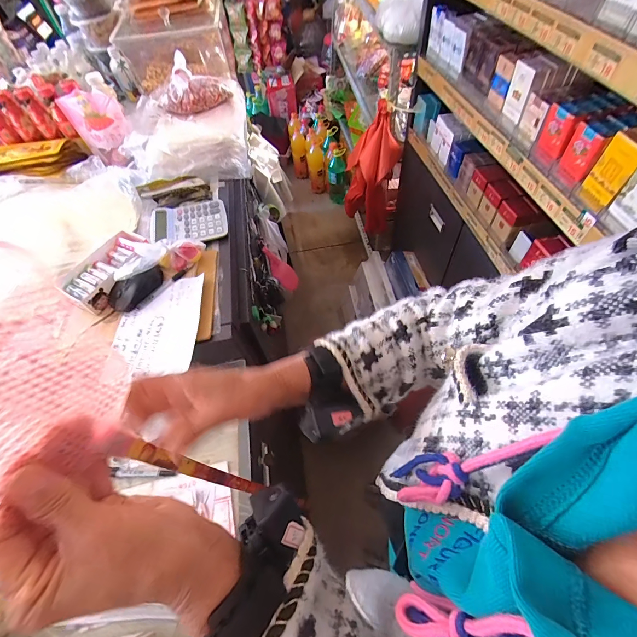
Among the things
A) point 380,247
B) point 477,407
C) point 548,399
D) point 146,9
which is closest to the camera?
point 548,399

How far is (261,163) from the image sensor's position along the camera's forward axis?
46.43 inches

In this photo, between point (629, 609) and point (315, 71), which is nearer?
point (629, 609)

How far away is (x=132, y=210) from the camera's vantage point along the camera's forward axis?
73.3 centimetres

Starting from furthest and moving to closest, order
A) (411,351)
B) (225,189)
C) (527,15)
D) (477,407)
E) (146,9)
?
1. (146,9)
2. (225,189)
3. (527,15)
4. (411,351)
5. (477,407)

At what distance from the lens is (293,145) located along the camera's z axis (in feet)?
6.76

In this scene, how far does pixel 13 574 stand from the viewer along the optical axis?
16.2 centimetres

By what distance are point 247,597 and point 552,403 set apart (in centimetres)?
22.0

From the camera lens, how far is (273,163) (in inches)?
50.71

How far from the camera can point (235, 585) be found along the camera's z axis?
0.660ft

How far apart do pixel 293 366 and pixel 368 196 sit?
1019 millimetres

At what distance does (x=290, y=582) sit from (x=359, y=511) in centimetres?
105.5

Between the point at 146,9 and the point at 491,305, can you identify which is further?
the point at 146,9

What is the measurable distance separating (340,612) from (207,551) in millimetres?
121

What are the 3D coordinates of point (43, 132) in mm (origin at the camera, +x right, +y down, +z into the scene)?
(-729, -492, 863)

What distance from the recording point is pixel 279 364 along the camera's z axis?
334 mm

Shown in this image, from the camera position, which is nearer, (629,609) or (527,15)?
(629,609)

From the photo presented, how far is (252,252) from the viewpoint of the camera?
2.743ft

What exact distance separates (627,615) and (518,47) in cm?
81.3

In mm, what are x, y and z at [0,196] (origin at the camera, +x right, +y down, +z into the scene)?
(-783, -301, 803)

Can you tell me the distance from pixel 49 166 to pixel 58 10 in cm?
63.5

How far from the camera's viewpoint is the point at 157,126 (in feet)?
2.61

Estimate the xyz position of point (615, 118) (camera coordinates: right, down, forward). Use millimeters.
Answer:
(438, -295, 481)
